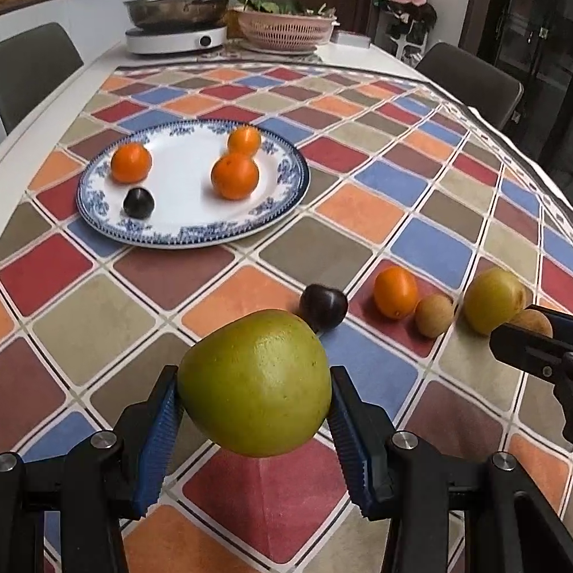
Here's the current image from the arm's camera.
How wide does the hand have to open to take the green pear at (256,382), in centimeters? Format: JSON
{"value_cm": 4.3}
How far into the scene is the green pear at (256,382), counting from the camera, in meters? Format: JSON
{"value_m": 0.088}
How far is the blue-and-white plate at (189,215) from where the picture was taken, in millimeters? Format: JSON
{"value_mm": 278}
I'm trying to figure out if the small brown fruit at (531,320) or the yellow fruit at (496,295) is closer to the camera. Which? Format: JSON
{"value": "small brown fruit"}
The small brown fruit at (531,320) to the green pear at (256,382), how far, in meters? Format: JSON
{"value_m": 0.140}
